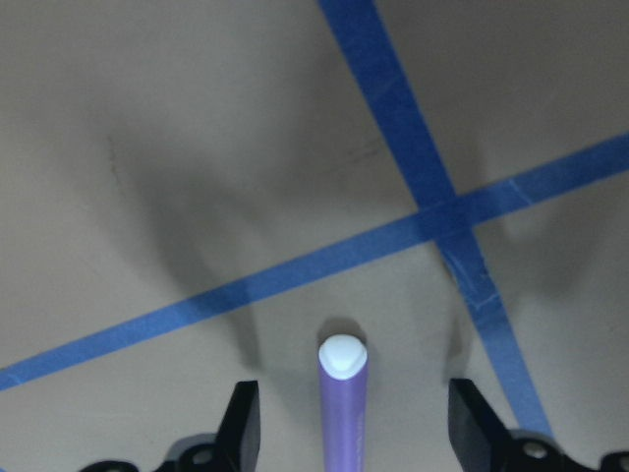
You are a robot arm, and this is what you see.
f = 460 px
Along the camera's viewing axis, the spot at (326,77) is 4 in out.
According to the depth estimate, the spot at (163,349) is 6 in from the camera.
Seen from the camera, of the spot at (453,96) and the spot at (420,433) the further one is the spot at (420,433).
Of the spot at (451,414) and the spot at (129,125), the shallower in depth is the spot at (129,125).
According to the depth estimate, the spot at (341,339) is 6 in from the camera.
